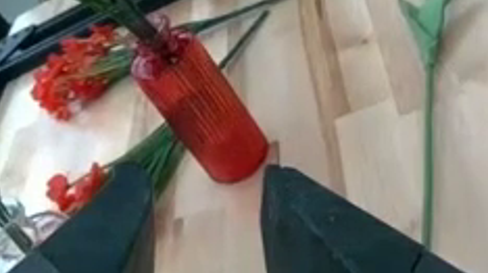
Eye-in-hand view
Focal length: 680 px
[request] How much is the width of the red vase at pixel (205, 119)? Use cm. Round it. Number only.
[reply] 5
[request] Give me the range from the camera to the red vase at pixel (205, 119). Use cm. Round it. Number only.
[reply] 47
